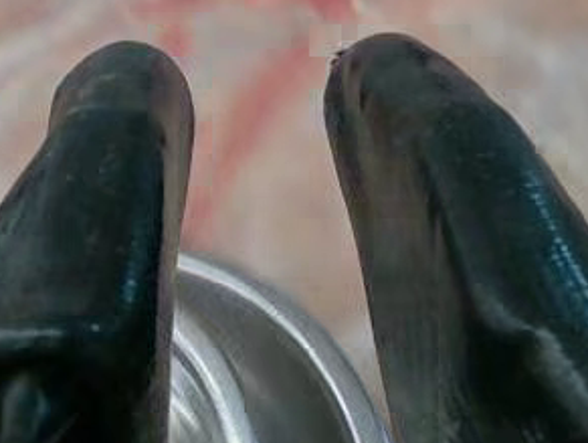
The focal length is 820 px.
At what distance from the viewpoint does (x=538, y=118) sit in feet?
0.892

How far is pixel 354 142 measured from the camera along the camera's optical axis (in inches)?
3.56

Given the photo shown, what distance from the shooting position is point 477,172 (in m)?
0.068

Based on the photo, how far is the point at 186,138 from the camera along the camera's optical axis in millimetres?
86

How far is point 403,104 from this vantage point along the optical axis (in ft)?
0.259

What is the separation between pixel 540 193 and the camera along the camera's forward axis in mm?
67

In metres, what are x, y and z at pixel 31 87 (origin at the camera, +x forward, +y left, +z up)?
(0.420, 0.142, 0.072)

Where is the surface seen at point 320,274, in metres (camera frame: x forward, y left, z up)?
(0.245, -0.007, -0.016)

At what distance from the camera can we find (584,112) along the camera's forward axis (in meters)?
0.269

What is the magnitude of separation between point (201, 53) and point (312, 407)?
0.256m

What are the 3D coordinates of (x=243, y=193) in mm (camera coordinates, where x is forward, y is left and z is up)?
(288, 19, 10)

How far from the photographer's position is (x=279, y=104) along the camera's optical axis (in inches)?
12.81

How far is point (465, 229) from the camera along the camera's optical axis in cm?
6.5

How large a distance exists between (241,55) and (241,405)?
23.1cm
